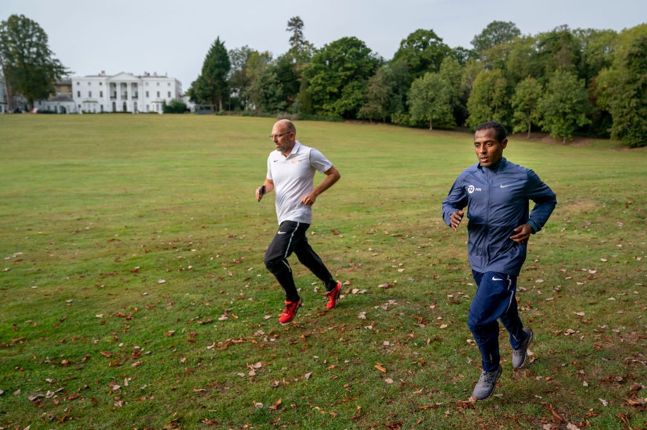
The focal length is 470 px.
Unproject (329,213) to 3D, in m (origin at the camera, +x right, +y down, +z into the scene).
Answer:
(0.20, -0.06, 15.78)

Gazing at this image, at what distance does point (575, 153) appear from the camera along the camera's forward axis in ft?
157

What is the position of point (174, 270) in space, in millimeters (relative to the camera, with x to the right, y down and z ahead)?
(-3029, 1132, 9523)

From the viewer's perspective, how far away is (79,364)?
5656 millimetres

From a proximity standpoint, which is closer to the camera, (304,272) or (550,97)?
(304,272)

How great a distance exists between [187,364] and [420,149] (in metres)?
45.7

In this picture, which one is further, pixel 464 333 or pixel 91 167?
pixel 91 167

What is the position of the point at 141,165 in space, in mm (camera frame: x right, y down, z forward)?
(-12122, -3319, 31109)

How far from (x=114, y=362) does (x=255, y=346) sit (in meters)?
1.70

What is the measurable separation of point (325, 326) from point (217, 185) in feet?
56.4

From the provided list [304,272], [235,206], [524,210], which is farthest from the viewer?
[235,206]

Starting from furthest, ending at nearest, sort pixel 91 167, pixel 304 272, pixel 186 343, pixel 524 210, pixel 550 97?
1. pixel 550 97
2. pixel 91 167
3. pixel 304 272
4. pixel 186 343
5. pixel 524 210

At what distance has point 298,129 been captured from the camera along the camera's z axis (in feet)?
224

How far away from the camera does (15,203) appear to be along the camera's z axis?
1770 centimetres

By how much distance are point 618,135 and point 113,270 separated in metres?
63.0

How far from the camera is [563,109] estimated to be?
62.1 meters

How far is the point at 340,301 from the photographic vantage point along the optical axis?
7582mm

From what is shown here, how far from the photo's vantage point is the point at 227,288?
8.31 m

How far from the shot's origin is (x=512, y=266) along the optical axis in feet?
14.6

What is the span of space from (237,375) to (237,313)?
1.90 meters

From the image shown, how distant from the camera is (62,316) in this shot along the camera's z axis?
7211 millimetres

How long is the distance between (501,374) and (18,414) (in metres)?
5.01

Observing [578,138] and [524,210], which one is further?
[578,138]
